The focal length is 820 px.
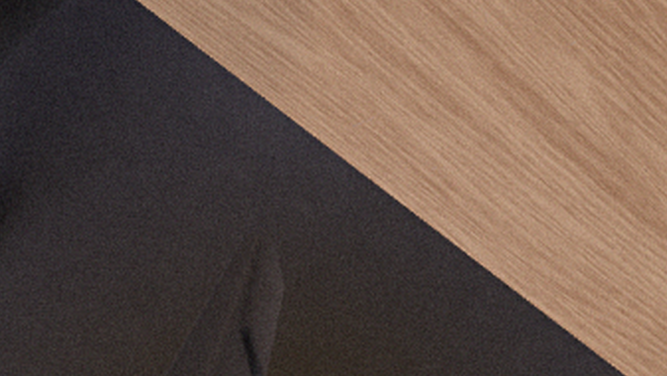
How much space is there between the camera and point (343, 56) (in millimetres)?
446

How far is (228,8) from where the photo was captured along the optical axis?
44.1 centimetres

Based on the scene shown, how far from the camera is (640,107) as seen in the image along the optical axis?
17.05 inches

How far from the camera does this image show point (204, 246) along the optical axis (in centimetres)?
181.7

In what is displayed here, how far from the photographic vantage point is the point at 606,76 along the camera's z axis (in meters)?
0.425

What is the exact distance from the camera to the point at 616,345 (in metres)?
0.544

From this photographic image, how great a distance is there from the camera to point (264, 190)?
5.573 ft

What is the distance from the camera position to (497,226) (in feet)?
1.636

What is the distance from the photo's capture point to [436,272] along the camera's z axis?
5.771 feet
